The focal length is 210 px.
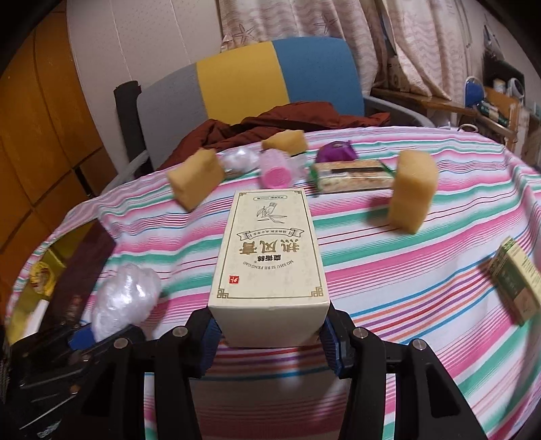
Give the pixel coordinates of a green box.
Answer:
(517, 281)

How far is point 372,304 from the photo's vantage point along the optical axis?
12.3cm

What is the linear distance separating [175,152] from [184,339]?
61.8 cm

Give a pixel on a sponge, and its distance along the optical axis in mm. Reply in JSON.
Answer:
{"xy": [196, 179], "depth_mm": 252}

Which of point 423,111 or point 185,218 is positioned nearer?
point 185,218

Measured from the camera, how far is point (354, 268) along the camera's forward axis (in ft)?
0.482

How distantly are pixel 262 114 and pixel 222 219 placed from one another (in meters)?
0.450

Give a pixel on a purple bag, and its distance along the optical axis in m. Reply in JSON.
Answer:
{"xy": [336, 150], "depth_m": 0.246}

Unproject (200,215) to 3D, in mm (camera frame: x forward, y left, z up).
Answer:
(245, 84, 26)

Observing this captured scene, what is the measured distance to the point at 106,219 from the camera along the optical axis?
12.32 inches

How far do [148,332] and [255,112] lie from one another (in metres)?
0.918

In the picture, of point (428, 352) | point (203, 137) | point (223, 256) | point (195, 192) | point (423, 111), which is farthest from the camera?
point (423, 111)

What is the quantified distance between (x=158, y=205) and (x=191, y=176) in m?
0.093

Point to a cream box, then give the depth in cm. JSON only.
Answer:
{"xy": [270, 250], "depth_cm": 10.0}

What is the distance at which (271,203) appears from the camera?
0.128 metres

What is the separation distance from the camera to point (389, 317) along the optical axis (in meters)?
0.112

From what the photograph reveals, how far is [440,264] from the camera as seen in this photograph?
0.127 m

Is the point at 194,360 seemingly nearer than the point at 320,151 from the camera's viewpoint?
Yes

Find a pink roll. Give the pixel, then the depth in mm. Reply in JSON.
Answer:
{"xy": [275, 173], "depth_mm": 230}

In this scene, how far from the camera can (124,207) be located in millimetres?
334

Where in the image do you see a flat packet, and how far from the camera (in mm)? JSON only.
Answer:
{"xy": [351, 176], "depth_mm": 212}

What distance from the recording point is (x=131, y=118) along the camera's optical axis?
0.834 m

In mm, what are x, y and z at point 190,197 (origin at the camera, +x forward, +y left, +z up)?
(252, 101, 52)
